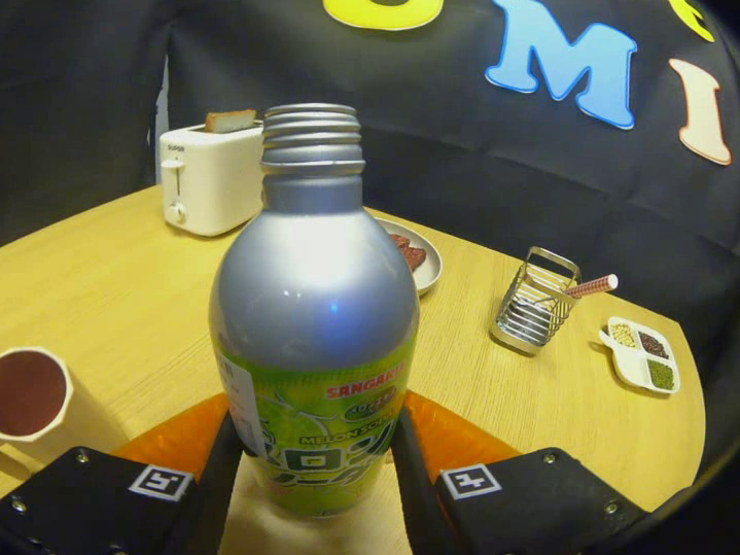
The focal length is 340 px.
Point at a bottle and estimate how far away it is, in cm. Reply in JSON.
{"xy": [314, 310], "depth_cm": 7.6}
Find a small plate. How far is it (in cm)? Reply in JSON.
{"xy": [431, 264], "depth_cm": 41.6}
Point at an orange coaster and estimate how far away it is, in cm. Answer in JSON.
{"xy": [179, 439], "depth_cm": 9.4}
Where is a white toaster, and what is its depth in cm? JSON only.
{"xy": [210, 176], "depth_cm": 41.9}
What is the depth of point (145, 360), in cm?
26.8
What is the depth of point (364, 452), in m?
0.100
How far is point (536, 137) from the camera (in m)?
0.506
